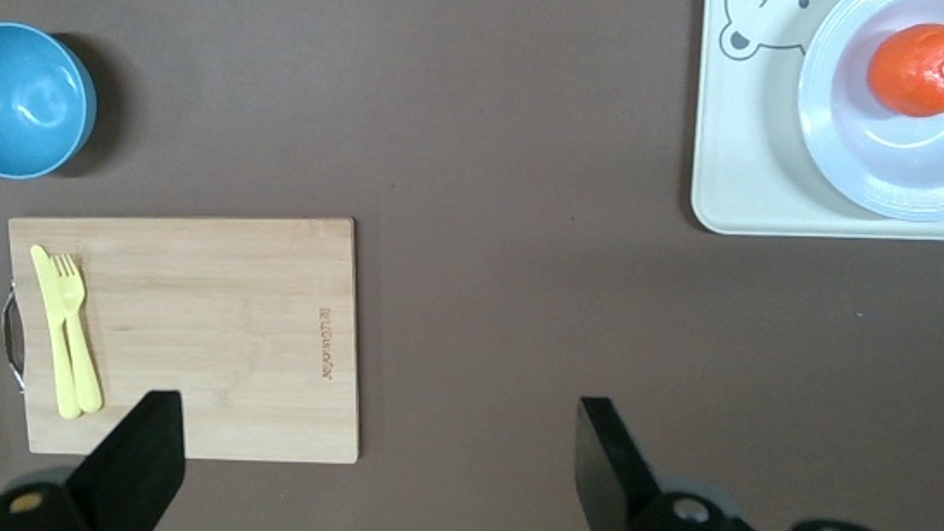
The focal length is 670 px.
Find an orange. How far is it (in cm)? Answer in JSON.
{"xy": [922, 69], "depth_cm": 53.1}
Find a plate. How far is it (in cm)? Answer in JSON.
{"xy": [844, 104], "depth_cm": 58.6}
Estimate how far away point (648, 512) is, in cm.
10.7
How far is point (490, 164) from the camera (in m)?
0.61
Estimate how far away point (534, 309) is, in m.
0.62
